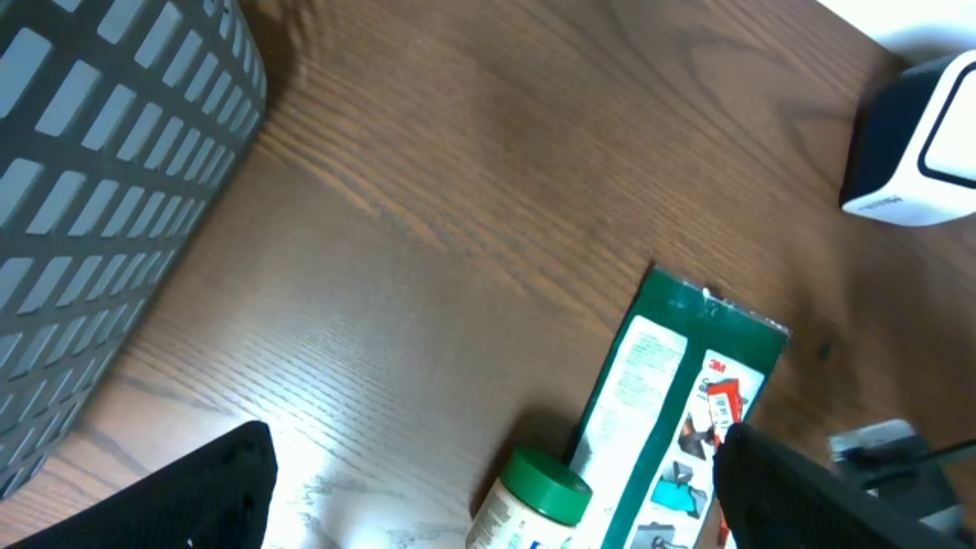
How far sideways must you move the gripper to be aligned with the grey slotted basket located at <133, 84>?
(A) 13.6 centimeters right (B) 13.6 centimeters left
B
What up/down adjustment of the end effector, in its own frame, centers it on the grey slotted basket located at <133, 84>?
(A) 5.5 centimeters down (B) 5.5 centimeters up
B
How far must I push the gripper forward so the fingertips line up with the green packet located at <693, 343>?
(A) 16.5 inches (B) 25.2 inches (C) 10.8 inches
C
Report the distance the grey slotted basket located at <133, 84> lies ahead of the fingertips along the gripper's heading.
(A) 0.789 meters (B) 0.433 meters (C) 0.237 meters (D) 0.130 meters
D
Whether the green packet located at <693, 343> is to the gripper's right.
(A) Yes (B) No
A
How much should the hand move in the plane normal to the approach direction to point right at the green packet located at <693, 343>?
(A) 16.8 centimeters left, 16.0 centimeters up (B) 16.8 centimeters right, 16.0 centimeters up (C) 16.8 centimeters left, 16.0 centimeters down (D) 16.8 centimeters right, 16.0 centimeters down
D
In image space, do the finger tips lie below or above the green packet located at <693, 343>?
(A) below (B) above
A
